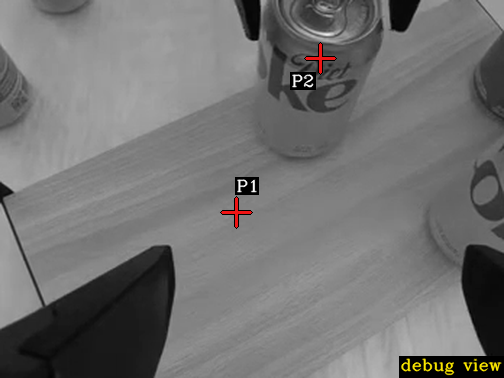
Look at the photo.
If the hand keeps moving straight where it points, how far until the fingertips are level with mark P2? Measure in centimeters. 14.9cm
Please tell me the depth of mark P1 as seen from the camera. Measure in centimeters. 31.5cm
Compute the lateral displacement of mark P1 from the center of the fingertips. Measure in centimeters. Left by 3.9cm
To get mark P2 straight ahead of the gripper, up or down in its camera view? Up
